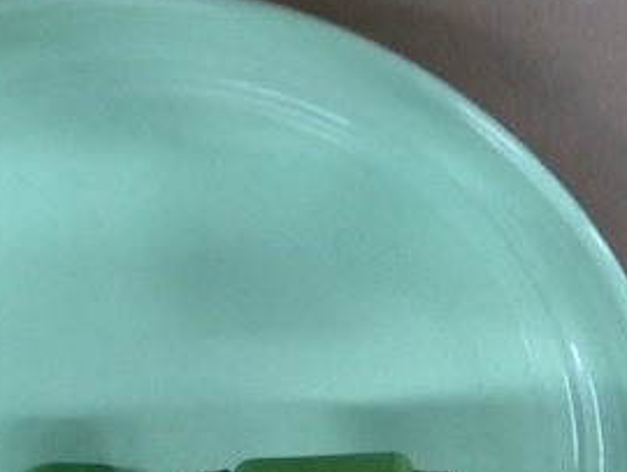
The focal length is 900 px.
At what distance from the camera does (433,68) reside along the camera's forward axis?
6.63 inches

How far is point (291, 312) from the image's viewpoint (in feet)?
0.59

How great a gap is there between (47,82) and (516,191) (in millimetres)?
87

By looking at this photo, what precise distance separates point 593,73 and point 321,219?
0.192 feet

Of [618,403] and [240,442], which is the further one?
[240,442]

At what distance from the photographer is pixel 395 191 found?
0.554ft

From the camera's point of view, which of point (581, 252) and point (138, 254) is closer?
point (581, 252)

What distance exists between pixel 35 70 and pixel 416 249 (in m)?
0.08

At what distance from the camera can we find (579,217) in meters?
0.15

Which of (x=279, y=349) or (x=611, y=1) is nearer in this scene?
(x=611, y=1)

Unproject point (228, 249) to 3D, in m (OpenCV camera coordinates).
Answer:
(-0.016, 0.003, 0.178)

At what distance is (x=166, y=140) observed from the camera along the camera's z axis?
0.17 meters

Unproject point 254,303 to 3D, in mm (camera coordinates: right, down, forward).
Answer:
(-12, 13, 181)

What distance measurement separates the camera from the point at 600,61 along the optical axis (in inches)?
6.48

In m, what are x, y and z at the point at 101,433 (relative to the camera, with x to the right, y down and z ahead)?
(-0.044, 0.041, 0.193)

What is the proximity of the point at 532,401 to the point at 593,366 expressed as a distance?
0.056ft

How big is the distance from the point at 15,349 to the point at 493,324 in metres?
0.10

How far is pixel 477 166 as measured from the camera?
155 mm

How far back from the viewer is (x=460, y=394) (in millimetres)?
181

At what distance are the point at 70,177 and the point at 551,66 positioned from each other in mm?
94

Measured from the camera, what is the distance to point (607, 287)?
5.89 inches
